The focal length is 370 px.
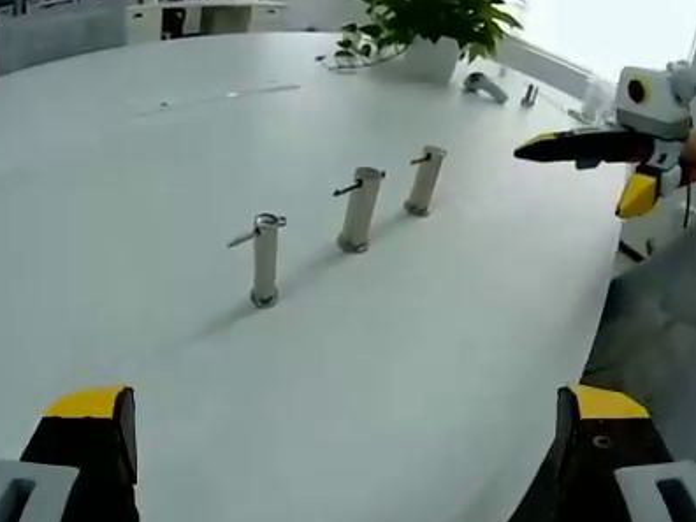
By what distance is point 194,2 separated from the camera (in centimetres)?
230.1

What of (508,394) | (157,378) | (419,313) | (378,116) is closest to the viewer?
(157,378)

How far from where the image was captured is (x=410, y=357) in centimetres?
22.7

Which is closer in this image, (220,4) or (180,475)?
(180,475)

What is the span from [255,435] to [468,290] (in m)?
0.192

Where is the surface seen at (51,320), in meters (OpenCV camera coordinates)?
(-0.190, 0.043, 0.183)

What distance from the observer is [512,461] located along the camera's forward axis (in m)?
0.179

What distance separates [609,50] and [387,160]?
2266mm

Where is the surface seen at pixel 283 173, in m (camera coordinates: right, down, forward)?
(-0.065, -0.089, 0.368)

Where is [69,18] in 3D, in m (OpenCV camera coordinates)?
(-0.752, -0.634, 0.625)

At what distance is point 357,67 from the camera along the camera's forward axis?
81.9cm

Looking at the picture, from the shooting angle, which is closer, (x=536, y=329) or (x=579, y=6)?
(x=536, y=329)

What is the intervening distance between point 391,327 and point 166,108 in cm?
44.2

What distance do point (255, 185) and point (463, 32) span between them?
2.271ft

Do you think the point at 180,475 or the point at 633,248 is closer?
the point at 180,475

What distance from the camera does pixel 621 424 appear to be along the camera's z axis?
0.257 ft

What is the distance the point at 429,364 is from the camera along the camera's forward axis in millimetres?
226

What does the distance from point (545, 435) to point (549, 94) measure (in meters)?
1.577

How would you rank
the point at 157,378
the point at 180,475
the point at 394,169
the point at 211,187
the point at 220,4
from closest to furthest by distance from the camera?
the point at 180,475
the point at 157,378
the point at 211,187
the point at 394,169
the point at 220,4

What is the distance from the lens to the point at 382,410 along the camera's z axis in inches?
7.72

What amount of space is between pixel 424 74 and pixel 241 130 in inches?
23.43

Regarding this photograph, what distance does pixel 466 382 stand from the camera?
21.9 cm

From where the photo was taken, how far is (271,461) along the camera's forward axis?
0.533 feet
